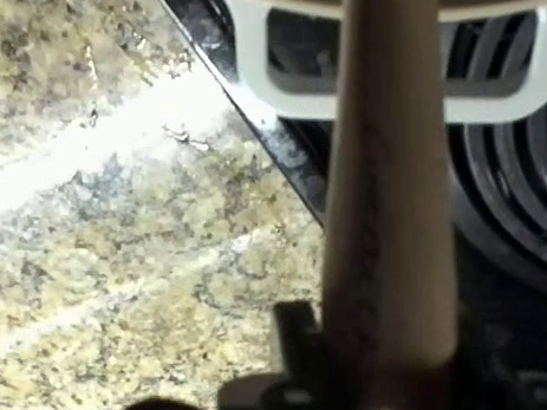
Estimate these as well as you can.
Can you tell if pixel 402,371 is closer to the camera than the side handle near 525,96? Yes.
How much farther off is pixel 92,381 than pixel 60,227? 3.1 inches.
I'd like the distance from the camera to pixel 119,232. 19.0 inches.
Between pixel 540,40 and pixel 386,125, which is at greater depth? Pixel 540,40.
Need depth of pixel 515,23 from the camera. 12.6 inches.
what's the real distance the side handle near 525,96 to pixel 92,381 16.4 inches.
